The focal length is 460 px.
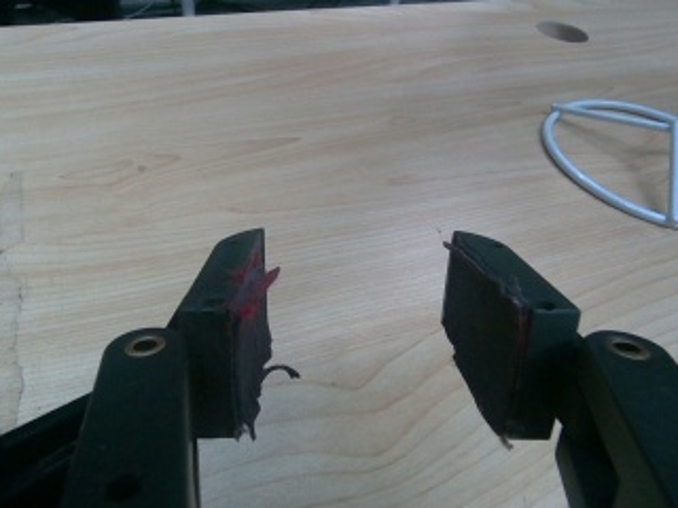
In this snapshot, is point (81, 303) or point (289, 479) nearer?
point (289, 479)

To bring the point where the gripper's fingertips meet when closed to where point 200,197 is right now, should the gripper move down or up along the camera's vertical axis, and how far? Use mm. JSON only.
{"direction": "up", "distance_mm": 31}

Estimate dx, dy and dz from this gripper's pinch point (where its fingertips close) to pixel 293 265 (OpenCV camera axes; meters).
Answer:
(-0.025, 0.003, 0.101)

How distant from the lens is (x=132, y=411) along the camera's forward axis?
2.25 inches

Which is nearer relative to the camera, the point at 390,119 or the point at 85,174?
the point at 85,174

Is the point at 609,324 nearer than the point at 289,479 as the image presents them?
No

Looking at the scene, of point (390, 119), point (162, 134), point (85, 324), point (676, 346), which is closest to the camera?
point (85, 324)

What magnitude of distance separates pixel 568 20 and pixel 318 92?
32.2 cm

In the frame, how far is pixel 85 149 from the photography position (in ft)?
0.820

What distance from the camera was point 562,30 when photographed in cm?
46.1

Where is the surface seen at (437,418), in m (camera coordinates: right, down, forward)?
(0.036, 0.061, 0.172)

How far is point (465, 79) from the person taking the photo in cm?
36.4

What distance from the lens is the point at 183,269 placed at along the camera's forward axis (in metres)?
0.202

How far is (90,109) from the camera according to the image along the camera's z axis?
0.276 metres

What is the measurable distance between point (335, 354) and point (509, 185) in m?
0.159

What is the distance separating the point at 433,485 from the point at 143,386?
0.411ft

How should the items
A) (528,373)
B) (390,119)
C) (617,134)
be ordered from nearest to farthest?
(528,373) < (390,119) < (617,134)

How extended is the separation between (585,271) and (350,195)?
0.124 meters

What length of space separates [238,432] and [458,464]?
109mm

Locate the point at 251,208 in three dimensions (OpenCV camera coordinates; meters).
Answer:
(-0.045, -0.023, 0.235)

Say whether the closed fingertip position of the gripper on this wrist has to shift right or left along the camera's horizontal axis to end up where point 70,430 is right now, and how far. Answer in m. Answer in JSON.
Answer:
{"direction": "left", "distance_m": 0.043}

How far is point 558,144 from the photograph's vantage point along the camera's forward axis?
31.3 centimetres

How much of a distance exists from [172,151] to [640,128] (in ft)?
1.015

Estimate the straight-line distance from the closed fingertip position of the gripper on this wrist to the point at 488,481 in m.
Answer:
0.100

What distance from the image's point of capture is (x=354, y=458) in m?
0.158

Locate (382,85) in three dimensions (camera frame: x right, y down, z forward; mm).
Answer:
(31, -124, 341)

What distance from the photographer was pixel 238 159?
0.853 feet
